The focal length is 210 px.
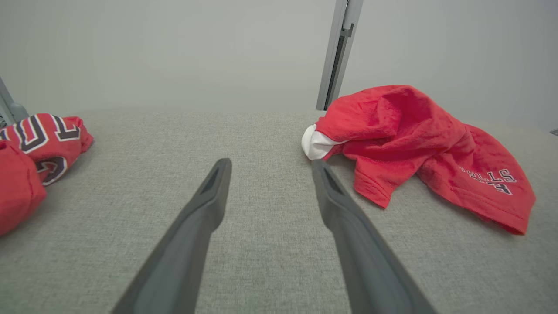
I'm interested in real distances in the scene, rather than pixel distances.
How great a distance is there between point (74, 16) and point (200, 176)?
0.644 meters

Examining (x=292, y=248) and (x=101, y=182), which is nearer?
(x=292, y=248)

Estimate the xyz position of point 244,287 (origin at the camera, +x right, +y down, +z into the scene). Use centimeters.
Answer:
(-2.4, 9.4, 14.5)

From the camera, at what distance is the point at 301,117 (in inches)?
14.22

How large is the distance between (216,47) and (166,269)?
25.14 inches

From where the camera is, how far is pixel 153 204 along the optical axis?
194mm

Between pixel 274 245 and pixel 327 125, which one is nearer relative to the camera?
pixel 274 245

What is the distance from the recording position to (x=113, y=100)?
0.649 meters

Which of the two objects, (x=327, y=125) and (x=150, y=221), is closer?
(x=150, y=221)

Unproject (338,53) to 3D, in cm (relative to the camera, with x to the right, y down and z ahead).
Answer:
(18.6, -30.4, 65.5)

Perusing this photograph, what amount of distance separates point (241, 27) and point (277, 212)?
54.7 centimetres

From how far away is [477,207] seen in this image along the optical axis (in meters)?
0.193

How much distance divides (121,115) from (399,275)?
1.356 feet

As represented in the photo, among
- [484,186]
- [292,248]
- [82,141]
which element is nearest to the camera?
[292,248]

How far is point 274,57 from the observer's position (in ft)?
2.030

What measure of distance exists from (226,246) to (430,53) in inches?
31.22

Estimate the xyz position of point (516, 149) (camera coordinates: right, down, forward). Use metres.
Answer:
(0.388, -0.003, 0.327)

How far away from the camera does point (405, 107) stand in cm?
22.7

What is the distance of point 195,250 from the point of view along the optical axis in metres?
0.065

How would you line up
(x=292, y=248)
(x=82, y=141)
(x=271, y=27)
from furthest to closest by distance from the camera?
(x=271, y=27)
(x=82, y=141)
(x=292, y=248)

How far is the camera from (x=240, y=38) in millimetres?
582

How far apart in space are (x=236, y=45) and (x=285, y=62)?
0.485 feet

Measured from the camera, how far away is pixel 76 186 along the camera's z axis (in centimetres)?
20.7
